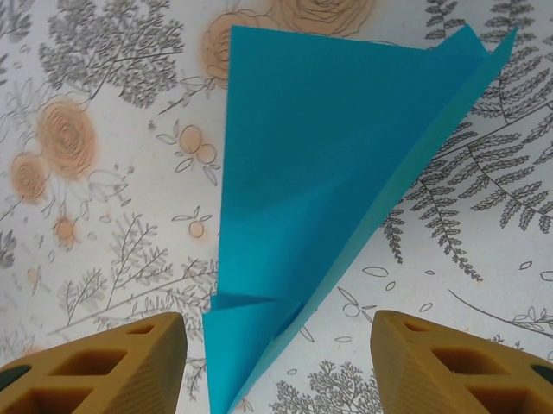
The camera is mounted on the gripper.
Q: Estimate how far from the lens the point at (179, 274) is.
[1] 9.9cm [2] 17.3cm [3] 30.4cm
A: 2
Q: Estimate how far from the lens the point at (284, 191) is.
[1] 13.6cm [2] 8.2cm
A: 1
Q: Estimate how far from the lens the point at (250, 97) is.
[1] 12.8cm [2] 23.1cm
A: 1
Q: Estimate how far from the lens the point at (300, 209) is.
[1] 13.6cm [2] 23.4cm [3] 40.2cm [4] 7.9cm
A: 1
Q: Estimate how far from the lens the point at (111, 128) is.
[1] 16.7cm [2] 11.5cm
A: 1
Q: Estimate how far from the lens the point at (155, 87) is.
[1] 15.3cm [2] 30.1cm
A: 1
